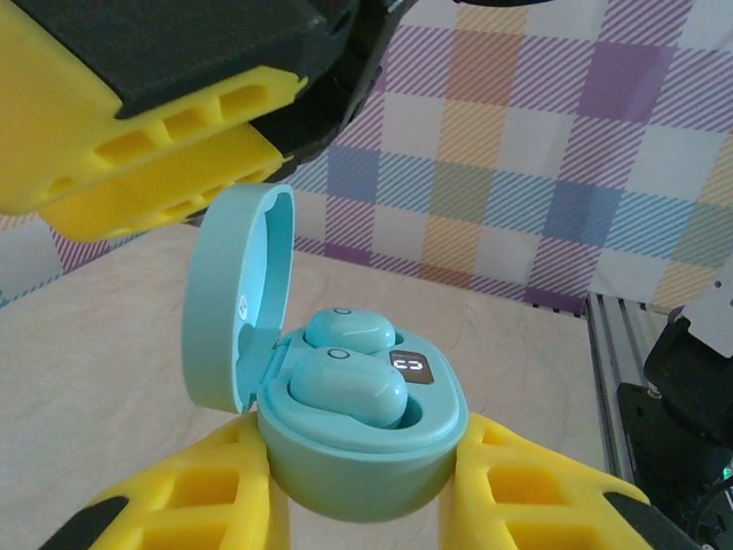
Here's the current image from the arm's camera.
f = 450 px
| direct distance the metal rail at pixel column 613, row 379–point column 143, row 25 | 0.576 metres |
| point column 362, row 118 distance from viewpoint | 0.690 metres |
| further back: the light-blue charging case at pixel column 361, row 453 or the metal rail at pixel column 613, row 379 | The metal rail |
